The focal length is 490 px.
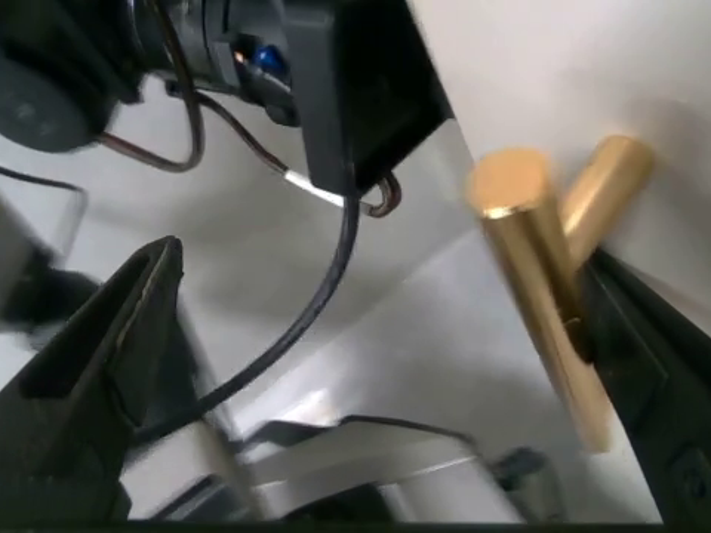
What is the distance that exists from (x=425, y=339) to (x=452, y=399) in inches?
4.50

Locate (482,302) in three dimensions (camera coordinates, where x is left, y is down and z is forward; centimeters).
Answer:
(-21.3, 6.1, 82.9)

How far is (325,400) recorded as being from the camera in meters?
0.915

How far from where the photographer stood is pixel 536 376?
740 mm

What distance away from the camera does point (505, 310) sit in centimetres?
80.3

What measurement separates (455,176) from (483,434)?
1.310 ft

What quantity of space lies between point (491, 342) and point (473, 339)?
0.030 meters

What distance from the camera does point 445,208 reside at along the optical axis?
2.708 feet

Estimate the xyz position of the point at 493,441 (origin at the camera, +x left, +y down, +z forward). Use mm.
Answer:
(-204, 259, 727)

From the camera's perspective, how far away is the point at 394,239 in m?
0.834

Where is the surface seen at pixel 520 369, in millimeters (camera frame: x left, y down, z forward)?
(-252, 157, 753)

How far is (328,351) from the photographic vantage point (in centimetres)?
95.9

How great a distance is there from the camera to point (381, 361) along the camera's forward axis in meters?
0.886

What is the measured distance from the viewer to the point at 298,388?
37.85 inches

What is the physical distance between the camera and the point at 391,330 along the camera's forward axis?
90.1cm
